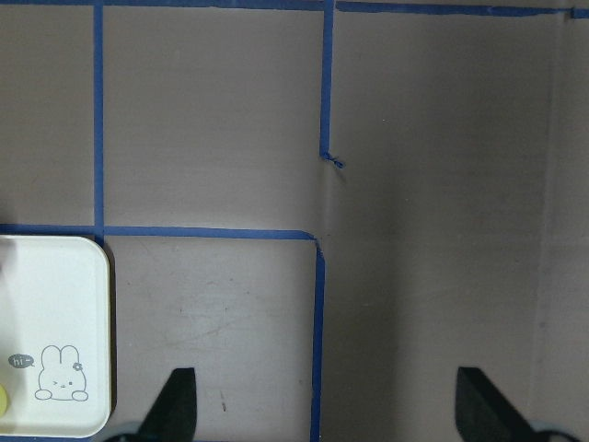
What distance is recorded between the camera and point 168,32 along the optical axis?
44.3 centimetres

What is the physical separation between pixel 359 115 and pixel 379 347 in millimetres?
254

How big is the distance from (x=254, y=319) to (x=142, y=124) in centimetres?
24.2

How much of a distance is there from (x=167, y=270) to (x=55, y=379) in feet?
0.584

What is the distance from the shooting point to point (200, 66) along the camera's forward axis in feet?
1.465

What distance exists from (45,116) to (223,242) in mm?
230

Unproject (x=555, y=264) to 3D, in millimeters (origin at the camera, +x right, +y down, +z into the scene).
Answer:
(282, 49, 466)

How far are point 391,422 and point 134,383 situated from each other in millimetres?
291

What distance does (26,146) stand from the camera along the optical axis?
0.453 m

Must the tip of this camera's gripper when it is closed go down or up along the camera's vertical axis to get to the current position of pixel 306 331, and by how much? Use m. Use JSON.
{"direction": "down", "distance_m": 0.064}

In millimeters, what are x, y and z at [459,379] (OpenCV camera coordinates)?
(54, 53, 143)

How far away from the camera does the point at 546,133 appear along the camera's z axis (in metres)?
0.454

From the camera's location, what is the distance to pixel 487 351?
0.473m

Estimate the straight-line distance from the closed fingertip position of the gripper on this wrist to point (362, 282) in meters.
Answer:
0.311

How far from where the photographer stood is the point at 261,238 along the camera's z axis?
0.462m

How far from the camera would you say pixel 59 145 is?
0.453 m

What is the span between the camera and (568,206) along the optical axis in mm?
461

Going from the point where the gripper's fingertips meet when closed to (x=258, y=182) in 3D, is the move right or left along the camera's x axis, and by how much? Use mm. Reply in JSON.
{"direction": "left", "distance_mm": 55}

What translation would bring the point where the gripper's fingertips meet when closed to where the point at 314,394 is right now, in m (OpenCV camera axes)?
(0.006, 0.136, 0.316)

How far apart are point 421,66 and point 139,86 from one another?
0.298 meters

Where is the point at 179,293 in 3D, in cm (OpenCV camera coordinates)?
(-13.0, 8.0, 46.7)

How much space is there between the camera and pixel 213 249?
46.3 centimetres
